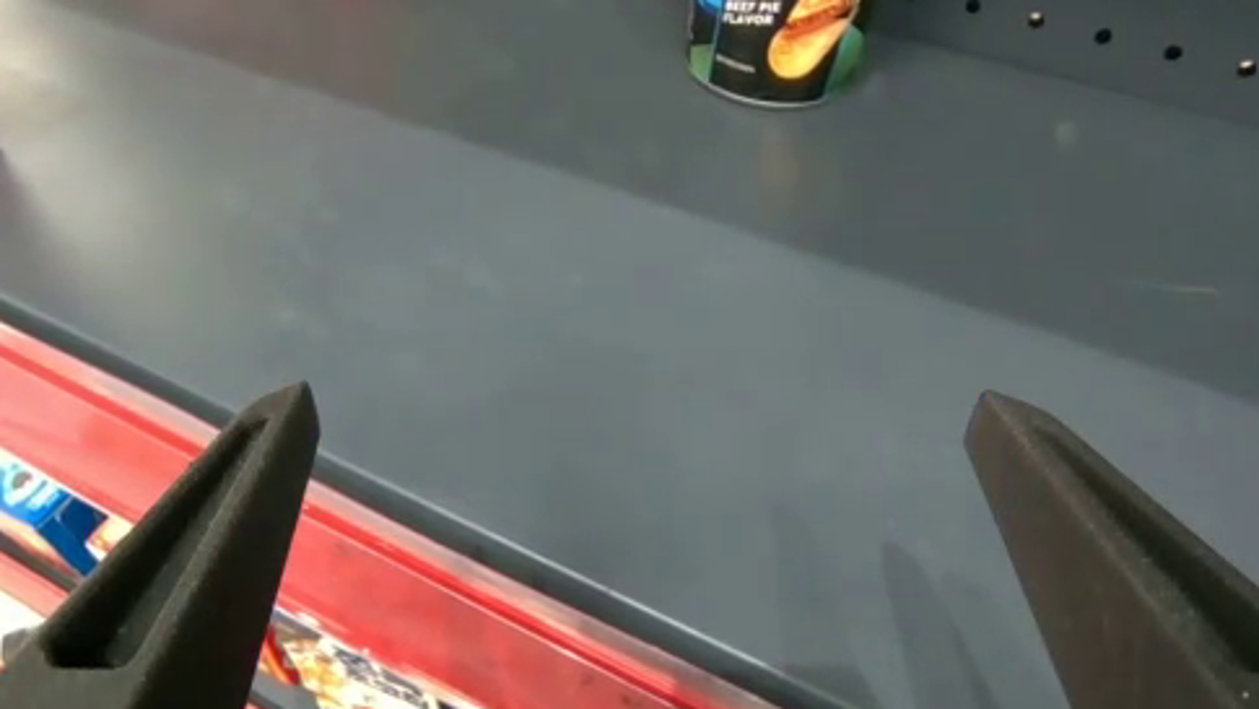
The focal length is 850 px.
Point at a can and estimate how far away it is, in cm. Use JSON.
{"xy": [774, 22], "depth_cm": 30.0}
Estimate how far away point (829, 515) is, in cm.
22.3
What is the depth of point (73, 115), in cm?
30.4
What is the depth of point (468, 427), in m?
0.231
